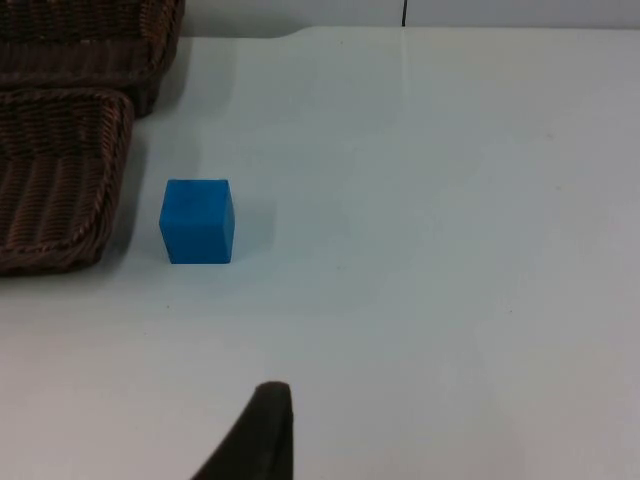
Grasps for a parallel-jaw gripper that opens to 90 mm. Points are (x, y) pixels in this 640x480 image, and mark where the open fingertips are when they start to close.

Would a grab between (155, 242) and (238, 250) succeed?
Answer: Yes

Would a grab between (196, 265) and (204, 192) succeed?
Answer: Yes

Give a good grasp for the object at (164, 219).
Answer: [[158, 227], [245, 226]]

